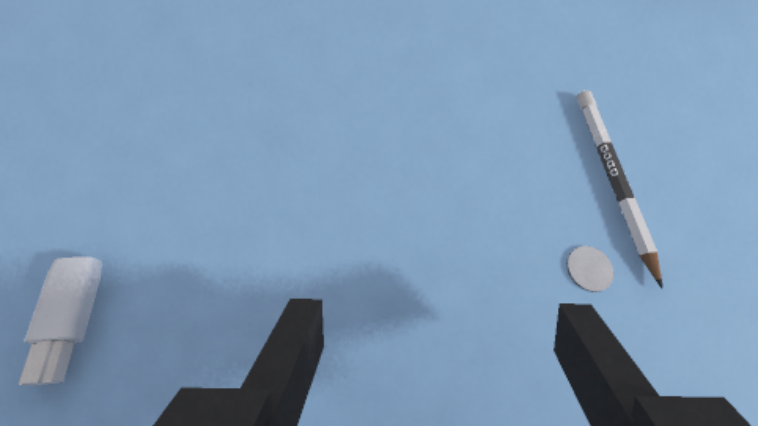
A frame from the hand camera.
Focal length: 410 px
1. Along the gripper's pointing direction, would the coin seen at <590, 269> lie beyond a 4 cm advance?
yes
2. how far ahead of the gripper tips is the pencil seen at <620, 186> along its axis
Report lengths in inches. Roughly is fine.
Something like 3 in.
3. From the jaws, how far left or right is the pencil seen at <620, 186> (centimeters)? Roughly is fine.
Should be 10 cm right.
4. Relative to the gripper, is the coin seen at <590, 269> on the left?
no
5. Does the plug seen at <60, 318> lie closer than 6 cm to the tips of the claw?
no
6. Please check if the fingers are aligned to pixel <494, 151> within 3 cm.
no
